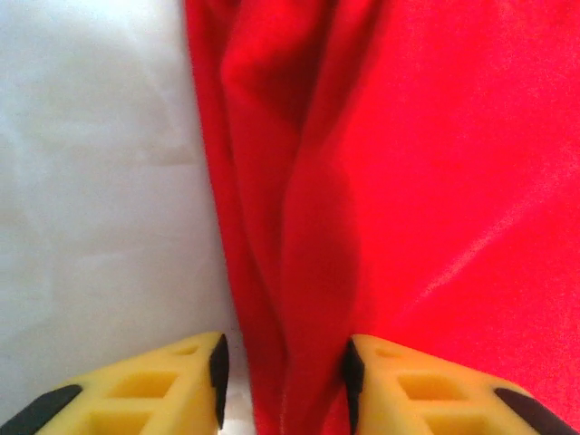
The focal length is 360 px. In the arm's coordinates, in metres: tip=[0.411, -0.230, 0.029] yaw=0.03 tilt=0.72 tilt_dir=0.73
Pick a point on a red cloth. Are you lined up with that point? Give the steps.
Red cloth: pixel (393, 154)
Spot straight below the gripper: (287, 350)
Gap right in the picture ≈ 0.031 m
Gap up in the picture ≈ 0.053 m
Picture right, in the arm's axes = (cos(yaw), sin(yaw)) = (cos(0.03), sin(0.03)) = (1.000, 0.030)
Picture up, in the arm's axes = (-sin(yaw), cos(yaw)) = (-0.030, 1.000)
Move = gap right * picture right + gap up * picture up = 0.031 * (1.000, 0.030) + 0.053 * (-0.030, 1.000) = (0.029, 0.054) m
Target = tip + move = (0.411, -0.230) + (0.029, 0.054) = (0.440, -0.176) m
Distance to move = sqrt(0.029^2 + 0.054^2) = 0.061 m
Lined up (within 0.02 m)? 0.061 >= 0.02, so no
